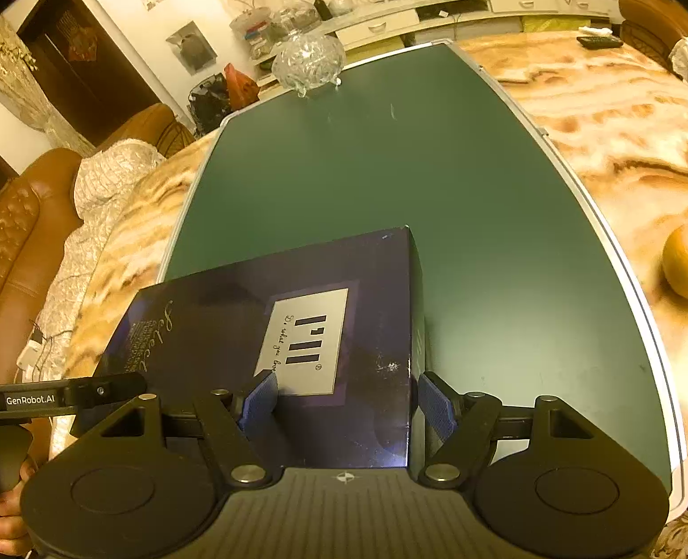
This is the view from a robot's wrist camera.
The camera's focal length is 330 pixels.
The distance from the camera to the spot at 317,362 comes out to 5.7 in.
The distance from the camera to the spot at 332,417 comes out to 4.9 in.
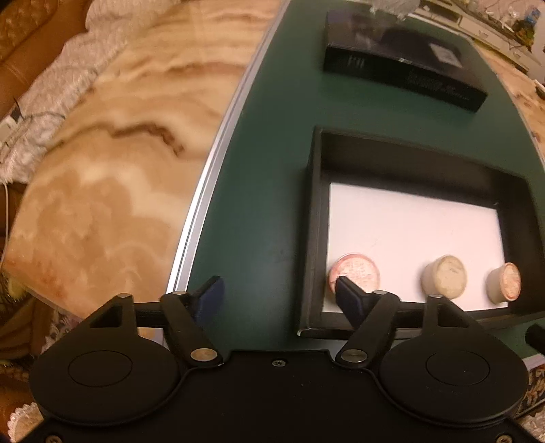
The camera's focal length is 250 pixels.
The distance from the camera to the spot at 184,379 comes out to 2.0 in.
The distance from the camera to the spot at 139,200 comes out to 9.9 in.
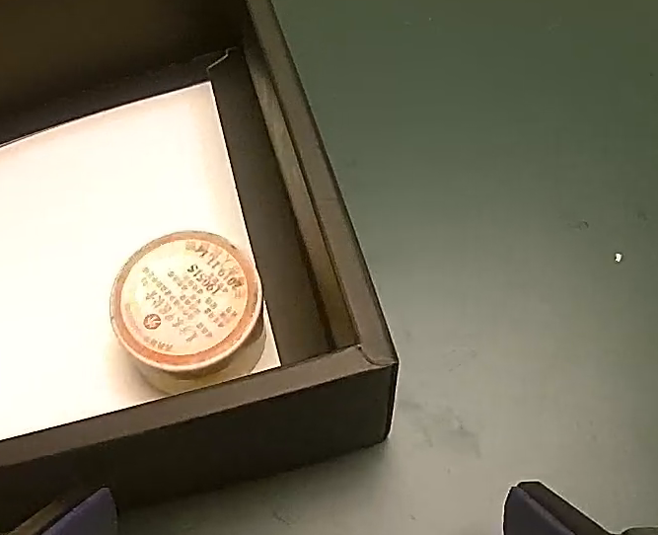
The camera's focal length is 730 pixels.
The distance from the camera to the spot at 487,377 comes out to 8.0 in.
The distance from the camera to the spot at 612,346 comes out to 8.1 in.
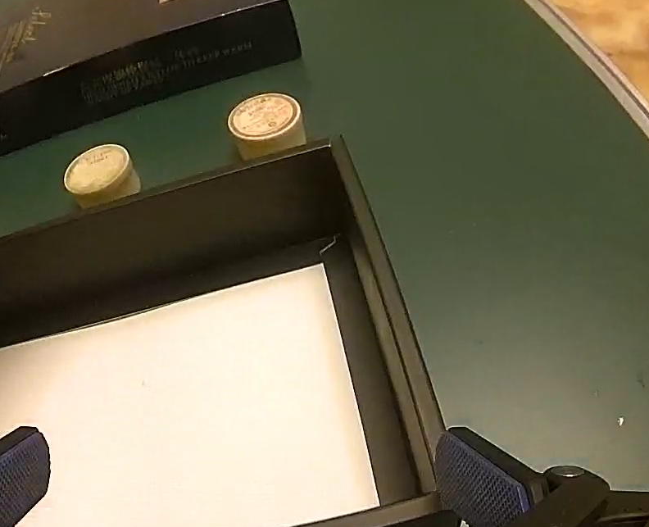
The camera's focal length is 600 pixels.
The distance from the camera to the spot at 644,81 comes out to 14.2 in.
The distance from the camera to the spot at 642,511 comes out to 3.1 in.
